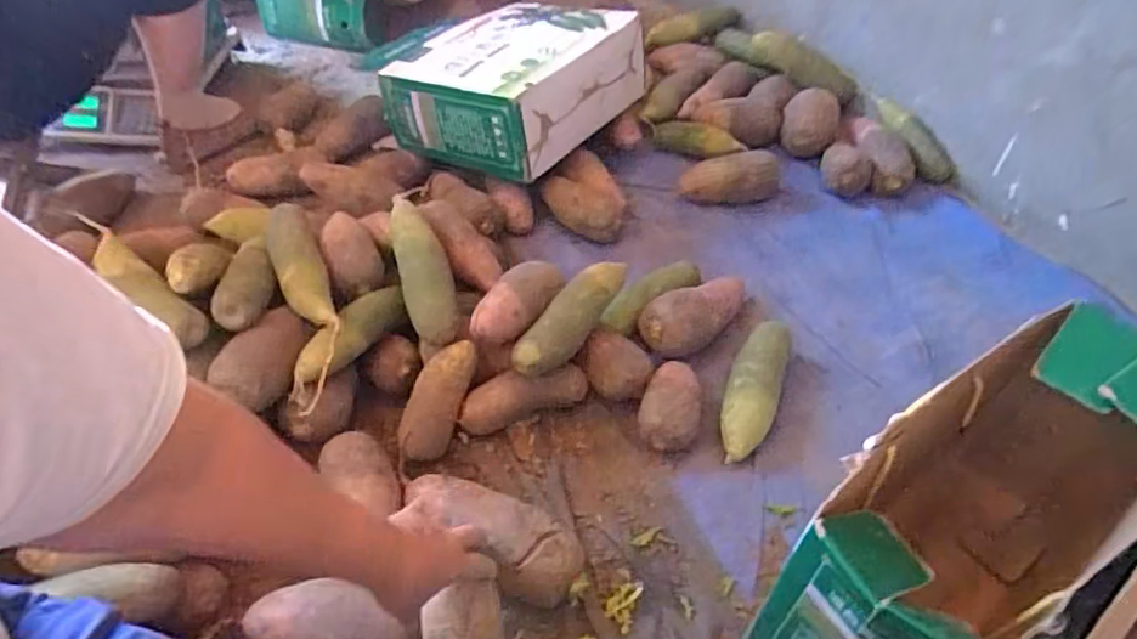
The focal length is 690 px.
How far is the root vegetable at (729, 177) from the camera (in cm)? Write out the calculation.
Edges: (677, 190), (781, 171)
Physical size ≈ 16.9 cm
Size in pixels = √((781 − 677)² + (190 − 171)²) = 106 px
Distance = focal length × physical size / size in pixels = 690 × 16.9 / 106 = 110.0 cm
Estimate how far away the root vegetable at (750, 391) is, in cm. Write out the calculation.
Edges: (769, 319), (736, 463)
Physical size ≈ 18.2 cm
Size in pixels = √((769 − 736)² + (463 − 319)²) = 148 px
Distance = focal length × physical size / size in pixels = 690 × 18.2 / 148 = 84.9 cm
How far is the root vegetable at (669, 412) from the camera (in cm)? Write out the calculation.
Edges: (670, 360), (669, 453)
Physical size ≈ 11.0 cm
Size in pixels = √((670 − 669)² + (453 − 360)²) = 93 px
Distance = focal length × physical size / size in pixels = 690 × 11.0 / 93 = 81.6 cm
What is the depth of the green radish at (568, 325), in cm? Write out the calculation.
Edges: (618, 262), (523, 374)
Physical size ≈ 18.0 cm
Size in pixels = √((618 − 523)² + (374 − 262)²) = 147 px
Distance = focal length × physical size / size in pixels = 690 × 18.0 / 147 = 84.5 cm
